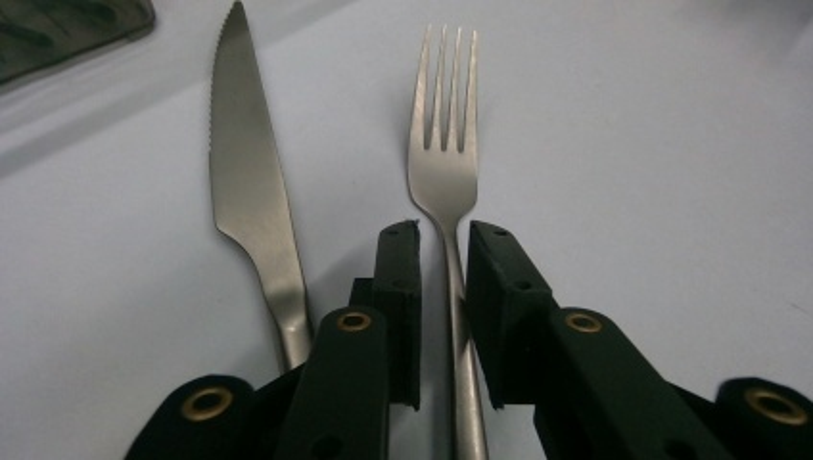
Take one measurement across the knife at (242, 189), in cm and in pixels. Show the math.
Real size ≈ 2.0 cm
Edges: (213, 195), (283, 181)
Apparent size = √((283 − 213)² + (195 − 181)²) = 71 px
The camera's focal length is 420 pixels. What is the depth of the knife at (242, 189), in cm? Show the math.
Distance from the camera = focal length × real size / apparent size = 420 × 2.0 / 71 = 11.8 cm
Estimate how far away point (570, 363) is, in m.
0.060
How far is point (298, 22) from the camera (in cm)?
16.8
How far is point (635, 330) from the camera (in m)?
0.125
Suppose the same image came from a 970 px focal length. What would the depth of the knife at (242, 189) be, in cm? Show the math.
Distance from the camera = focal length × real size / apparent size = 970 × 2.0 / 71 = 27.3 cm
